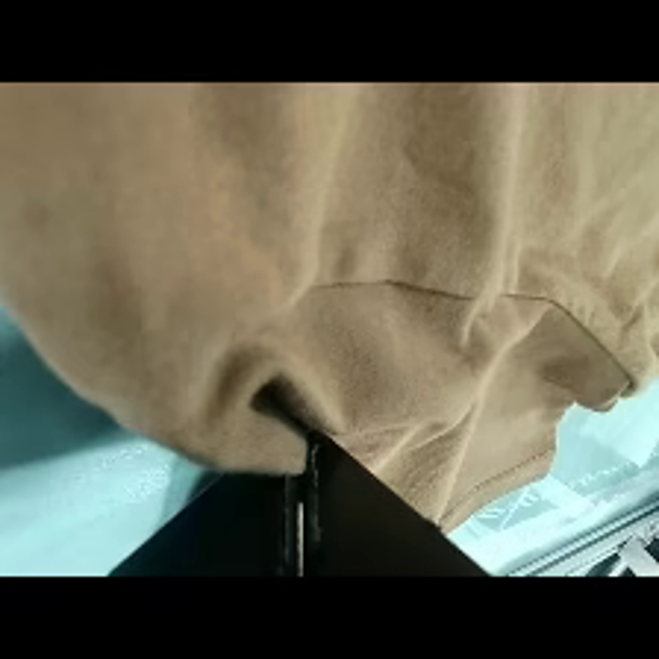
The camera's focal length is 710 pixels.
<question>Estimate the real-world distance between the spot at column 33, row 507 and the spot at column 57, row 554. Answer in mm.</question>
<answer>17</answer>
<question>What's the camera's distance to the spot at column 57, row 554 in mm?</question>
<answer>146</answer>
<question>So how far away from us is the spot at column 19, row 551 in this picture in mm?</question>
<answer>139</answer>
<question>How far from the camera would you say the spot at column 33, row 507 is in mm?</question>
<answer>134</answer>
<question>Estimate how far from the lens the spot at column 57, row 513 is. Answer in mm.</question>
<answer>139</answer>
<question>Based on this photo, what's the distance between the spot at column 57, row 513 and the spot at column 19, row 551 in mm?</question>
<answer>11</answer>
